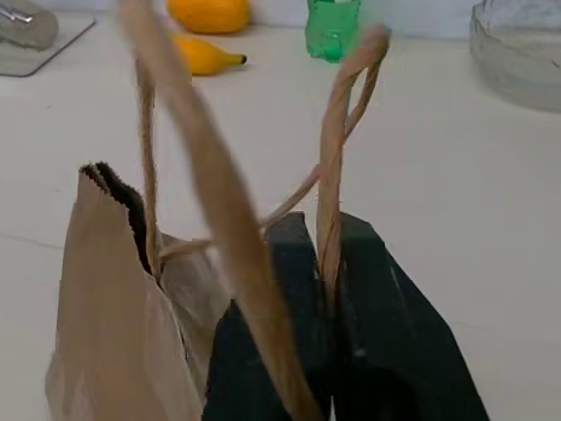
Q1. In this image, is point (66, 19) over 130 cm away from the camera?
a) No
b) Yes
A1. a

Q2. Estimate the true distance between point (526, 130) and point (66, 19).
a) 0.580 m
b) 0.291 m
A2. a

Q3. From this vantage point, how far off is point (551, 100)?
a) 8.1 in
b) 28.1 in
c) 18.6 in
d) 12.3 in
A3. c

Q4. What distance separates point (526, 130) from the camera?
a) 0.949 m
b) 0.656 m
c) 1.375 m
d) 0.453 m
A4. d

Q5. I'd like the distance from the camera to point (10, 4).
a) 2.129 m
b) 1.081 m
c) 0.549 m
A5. c

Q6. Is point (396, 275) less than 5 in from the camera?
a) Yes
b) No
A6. a

